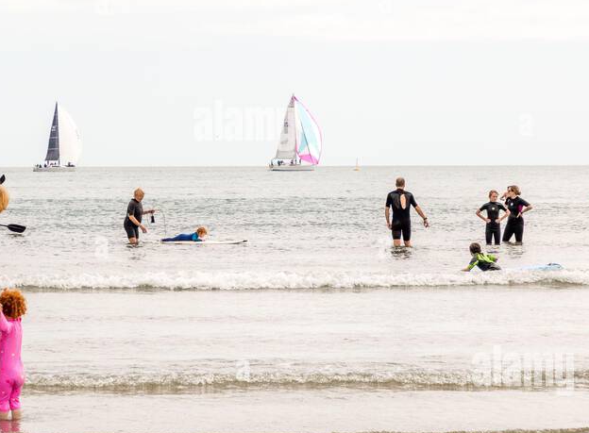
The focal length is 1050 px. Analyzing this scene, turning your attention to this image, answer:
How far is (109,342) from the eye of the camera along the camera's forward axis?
43.7 ft

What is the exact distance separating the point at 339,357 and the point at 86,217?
145ft

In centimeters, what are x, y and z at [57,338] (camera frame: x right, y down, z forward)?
(-312, 160, 1375)

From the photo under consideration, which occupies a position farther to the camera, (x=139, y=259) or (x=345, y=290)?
(x=139, y=259)

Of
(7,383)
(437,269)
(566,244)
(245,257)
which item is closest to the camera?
(7,383)

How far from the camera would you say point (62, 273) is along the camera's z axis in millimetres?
24119

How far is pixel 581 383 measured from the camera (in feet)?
35.3

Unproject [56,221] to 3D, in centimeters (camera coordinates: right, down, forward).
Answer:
(-1179, 24, 5153)

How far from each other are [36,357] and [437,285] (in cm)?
970

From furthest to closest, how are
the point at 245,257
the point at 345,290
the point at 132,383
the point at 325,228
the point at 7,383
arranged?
the point at 325,228 > the point at 245,257 > the point at 345,290 > the point at 132,383 > the point at 7,383

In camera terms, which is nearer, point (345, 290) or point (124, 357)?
point (124, 357)

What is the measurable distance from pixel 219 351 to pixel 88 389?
8.20ft

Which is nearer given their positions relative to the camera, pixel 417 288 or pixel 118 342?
pixel 118 342

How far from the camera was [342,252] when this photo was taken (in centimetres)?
3134

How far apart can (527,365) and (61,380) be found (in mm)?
4980

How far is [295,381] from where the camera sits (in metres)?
10.8

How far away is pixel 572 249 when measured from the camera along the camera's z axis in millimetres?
33788

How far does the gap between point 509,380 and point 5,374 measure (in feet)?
16.5

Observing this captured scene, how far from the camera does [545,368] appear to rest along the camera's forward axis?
1150 centimetres

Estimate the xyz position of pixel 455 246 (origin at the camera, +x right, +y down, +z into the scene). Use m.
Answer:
(4.94, 0.92, 32.69)

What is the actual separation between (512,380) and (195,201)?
65179mm

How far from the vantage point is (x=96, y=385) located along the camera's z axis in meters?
10.5

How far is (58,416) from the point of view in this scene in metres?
9.10
